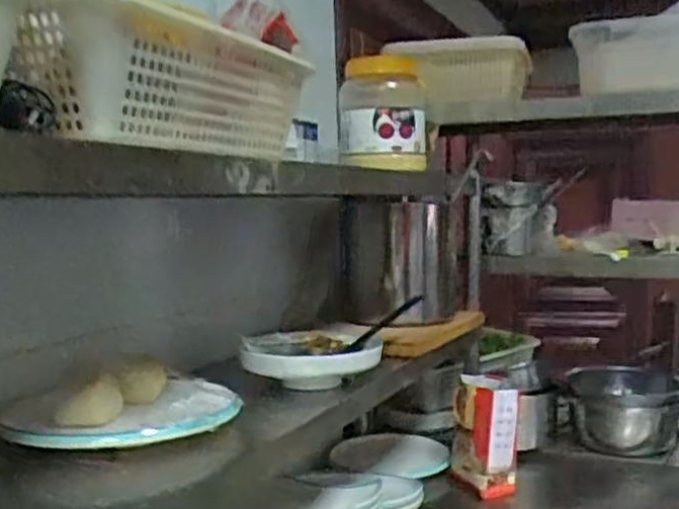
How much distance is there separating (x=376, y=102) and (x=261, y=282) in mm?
392

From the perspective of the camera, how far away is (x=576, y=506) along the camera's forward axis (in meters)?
1.312

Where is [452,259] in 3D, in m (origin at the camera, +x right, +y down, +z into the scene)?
(0.240, 0.011, 1.557)

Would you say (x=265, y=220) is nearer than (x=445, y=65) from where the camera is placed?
Yes

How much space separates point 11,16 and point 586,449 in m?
1.355

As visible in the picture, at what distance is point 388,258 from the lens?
1409 mm

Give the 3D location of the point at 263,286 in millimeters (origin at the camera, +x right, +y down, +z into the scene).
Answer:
(-141, 61, 1388)

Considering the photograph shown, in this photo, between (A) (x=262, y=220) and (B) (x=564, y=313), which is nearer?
(A) (x=262, y=220)

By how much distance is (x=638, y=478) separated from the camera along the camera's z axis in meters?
1.360

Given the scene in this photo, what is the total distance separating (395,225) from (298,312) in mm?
259

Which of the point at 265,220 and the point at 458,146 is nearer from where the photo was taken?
the point at 265,220

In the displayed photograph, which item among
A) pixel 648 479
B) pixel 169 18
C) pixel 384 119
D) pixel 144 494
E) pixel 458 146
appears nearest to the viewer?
pixel 169 18

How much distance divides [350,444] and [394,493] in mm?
290

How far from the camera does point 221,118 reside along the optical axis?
76.8 centimetres

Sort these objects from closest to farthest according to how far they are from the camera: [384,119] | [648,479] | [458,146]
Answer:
[384,119]
[648,479]
[458,146]

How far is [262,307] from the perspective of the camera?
1.412 metres

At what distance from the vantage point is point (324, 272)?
139.8 cm

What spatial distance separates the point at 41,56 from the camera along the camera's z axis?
0.627m

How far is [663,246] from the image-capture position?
1.555 m

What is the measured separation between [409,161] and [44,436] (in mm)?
702

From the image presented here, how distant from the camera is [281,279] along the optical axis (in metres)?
1.386

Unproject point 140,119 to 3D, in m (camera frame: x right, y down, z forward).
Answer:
(-0.171, -0.116, 0.655)

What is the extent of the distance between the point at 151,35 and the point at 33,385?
0.479 m
